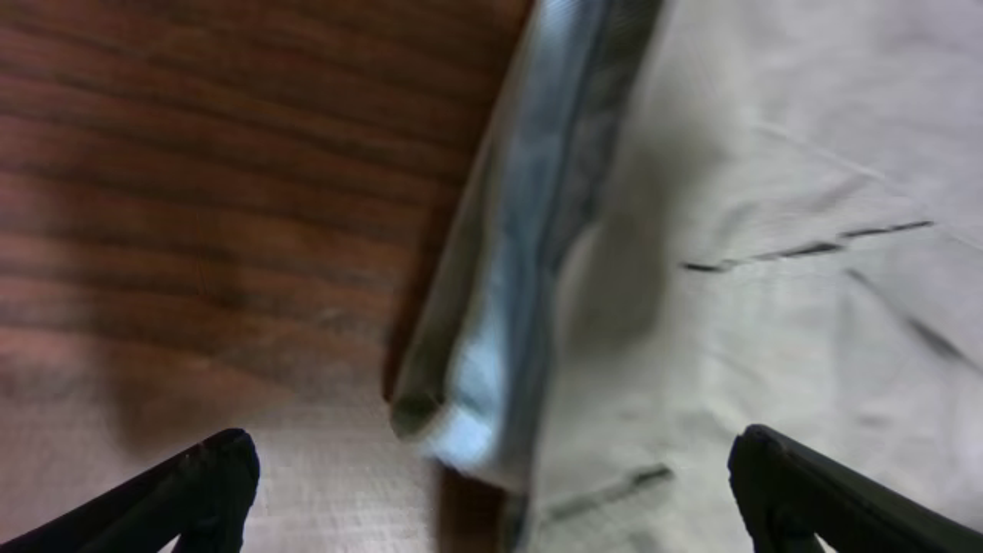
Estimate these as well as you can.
To reach the cloth at 765,297, the hand has to go right.
From the lens, the cloth at 765,297 is about 188mm away.
